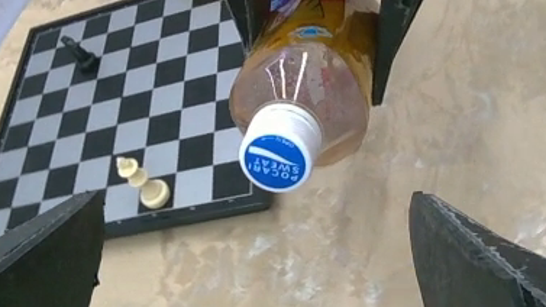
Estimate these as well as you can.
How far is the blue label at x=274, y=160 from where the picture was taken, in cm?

22 cm or so.

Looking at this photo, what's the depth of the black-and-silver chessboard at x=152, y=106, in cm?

Close to 56 cm.

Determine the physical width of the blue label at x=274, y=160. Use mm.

Roughly 24 mm.

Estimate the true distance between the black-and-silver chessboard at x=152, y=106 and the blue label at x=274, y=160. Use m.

Straight line: 0.37 m.

